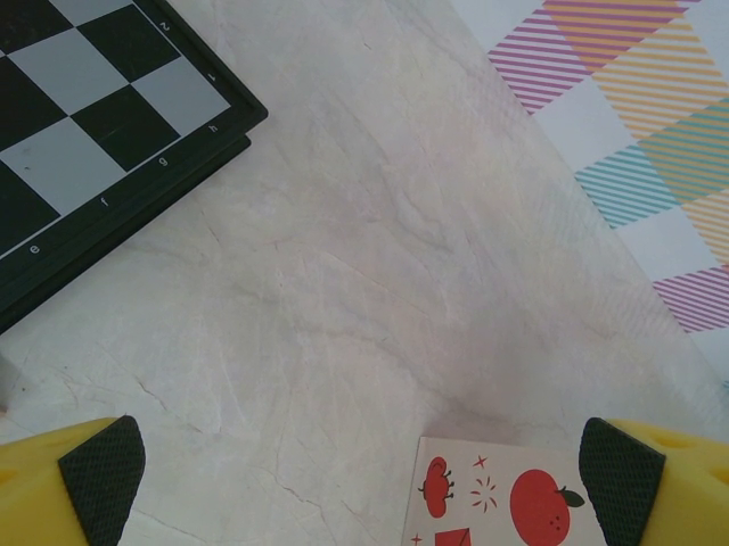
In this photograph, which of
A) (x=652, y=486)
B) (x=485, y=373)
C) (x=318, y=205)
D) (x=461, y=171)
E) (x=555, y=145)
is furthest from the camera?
(x=555, y=145)

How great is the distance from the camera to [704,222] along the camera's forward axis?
0.48m

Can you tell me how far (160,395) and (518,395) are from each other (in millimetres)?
297

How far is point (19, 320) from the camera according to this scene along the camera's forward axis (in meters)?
0.23

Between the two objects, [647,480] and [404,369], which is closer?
[647,480]

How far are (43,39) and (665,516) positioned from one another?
1.040ft

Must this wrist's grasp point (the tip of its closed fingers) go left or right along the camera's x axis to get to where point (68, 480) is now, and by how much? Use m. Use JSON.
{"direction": "left", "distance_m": 0.048}

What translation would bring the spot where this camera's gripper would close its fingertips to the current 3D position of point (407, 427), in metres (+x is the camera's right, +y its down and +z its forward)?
(0.036, 0.079, 0.240)

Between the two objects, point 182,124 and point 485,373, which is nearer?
point 182,124

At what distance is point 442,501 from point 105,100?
31.6 centimetres

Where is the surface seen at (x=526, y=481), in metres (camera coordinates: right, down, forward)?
(0.094, 0.116, 0.247)

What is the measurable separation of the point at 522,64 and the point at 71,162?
45.9 cm

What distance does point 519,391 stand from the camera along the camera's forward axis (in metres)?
0.40

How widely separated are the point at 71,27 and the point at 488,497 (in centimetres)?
35.8

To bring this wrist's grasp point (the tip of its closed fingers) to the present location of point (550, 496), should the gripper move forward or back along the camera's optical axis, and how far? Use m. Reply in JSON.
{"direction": "forward", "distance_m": 0.140}

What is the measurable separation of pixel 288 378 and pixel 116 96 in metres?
0.20

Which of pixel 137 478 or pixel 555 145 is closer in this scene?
pixel 137 478

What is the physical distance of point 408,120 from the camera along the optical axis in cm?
41.8

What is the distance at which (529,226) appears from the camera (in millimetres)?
468

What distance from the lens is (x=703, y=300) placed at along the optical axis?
1.759 feet

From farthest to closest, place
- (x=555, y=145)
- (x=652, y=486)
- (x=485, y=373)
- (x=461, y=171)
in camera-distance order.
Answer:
(x=555, y=145)
(x=461, y=171)
(x=485, y=373)
(x=652, y=486)

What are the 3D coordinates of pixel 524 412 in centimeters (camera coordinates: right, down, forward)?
(14.8, 12.3, 39.6)

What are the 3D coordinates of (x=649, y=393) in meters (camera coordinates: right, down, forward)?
(0.331, 0.135, 0.502)

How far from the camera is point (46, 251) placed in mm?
211

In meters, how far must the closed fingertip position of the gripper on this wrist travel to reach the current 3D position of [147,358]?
0.21

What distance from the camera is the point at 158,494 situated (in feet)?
0.80

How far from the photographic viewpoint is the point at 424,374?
1.157 feet
